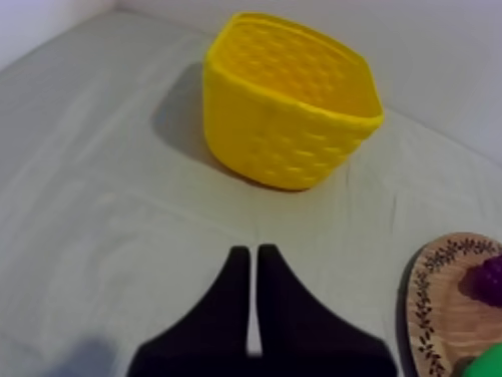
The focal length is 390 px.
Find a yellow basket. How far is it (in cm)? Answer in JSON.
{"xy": [294, 112], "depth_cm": 34.1}
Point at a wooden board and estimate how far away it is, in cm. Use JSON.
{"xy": [457, 325], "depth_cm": 35.0}
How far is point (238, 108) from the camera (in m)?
0.36
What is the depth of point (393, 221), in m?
0.45
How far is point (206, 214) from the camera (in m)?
0.38
